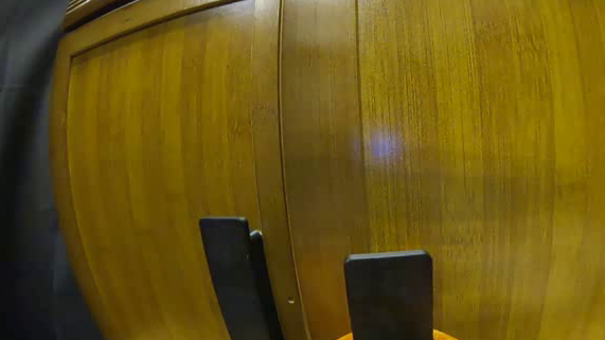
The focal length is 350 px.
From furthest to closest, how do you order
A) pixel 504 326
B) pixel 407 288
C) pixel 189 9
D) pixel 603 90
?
pixel 189 9, pixel 504 326, pixel 603 90, pixel 407 288

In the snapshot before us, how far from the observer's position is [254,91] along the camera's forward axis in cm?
21.6

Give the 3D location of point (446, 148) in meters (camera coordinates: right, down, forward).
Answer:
(0.071, -0.012, 0.156)

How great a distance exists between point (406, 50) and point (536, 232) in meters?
0.136

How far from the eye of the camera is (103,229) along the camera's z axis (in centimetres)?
28.2

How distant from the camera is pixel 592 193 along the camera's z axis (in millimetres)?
143

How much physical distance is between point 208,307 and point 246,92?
19.4 centimetres

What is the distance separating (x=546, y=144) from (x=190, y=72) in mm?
244

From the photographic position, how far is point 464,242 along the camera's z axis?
6.39 inches

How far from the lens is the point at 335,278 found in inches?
6.08

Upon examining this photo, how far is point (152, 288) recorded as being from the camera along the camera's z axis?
274mm

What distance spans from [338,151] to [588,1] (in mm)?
187

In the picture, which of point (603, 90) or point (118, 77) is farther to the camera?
point (118, 77)

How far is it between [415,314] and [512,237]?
0.320 ft

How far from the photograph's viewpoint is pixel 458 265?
0.541 feet

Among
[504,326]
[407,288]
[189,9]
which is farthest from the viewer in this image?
[189,9]

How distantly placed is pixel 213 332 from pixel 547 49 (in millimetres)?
343

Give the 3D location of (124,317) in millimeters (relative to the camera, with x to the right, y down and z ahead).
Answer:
(-204, 170, 297)

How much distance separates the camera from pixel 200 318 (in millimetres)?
263

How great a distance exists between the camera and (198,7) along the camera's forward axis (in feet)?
0.753

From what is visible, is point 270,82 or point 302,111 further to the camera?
point 270,82

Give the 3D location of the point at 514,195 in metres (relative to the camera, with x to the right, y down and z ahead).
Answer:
(0.112, 0.016, 0.155)

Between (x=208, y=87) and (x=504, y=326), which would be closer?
(x=504, y=326)
